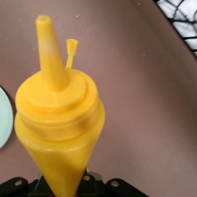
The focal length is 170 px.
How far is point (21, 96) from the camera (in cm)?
8.7
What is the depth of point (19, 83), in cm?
41.0
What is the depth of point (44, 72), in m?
0.08
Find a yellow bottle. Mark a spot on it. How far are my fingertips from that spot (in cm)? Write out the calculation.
Where the fingertips would meet: at (72, 165), depth ≈ 16.4 cm
Yellow bottle: at (59, 130), depth ≈ 8.2 cm
Ahead = object depth − fingertip depth = 8.2 − 16.4 = -8.2 cm
Right of the fingertips ≈ -0.1 cm
Down from the fingertips ≈ -4.7 cm
Total distance = √(ahead² + right² + down²) = √((-8.2)² + (-0.1)² + (-4.7)²) = 9.5 cm
